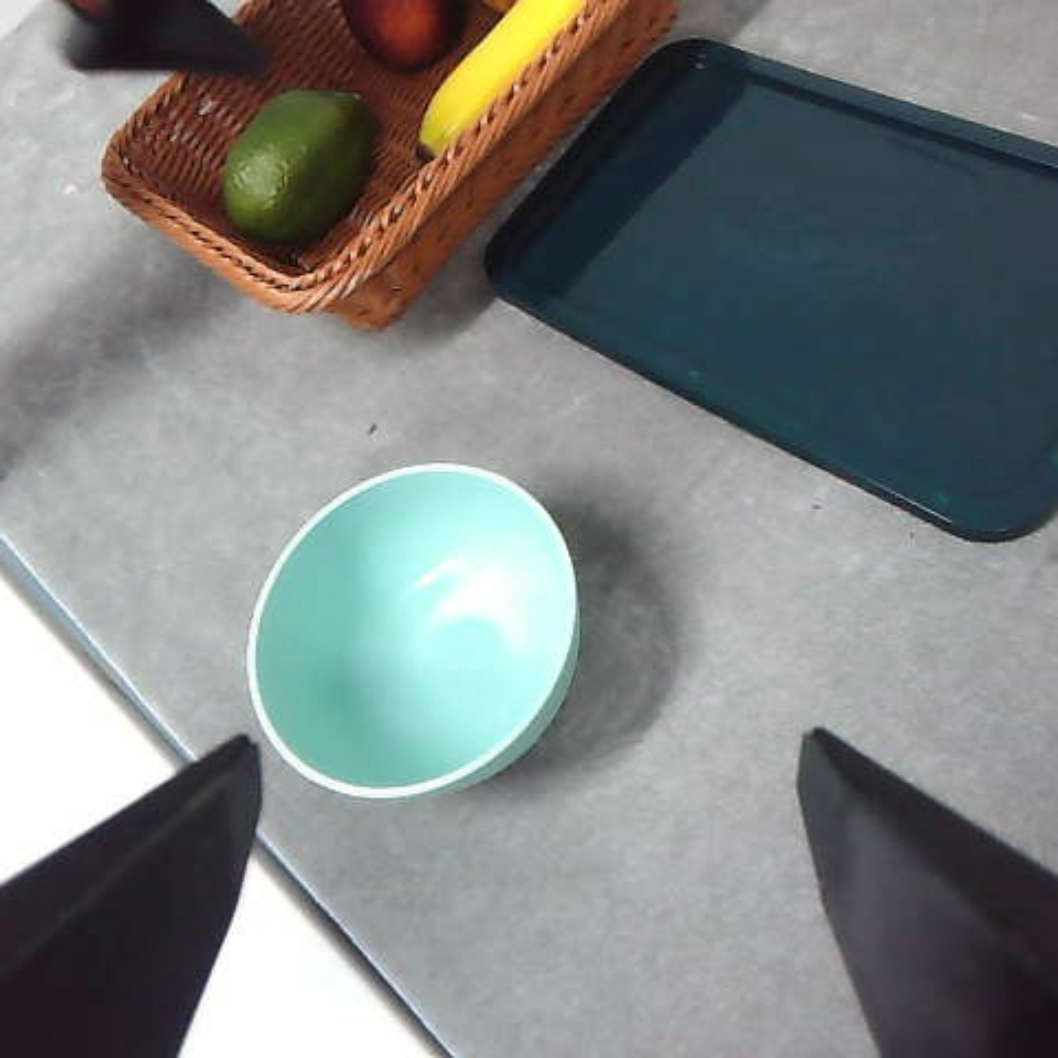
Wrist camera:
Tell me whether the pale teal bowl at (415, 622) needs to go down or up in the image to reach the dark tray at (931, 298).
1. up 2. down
1
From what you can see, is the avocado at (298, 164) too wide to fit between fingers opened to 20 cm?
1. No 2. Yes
1
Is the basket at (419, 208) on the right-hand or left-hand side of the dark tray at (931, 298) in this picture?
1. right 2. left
2
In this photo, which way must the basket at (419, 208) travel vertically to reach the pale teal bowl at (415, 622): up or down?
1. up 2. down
2
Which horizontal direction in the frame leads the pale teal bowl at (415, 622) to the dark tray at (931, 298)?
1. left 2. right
2
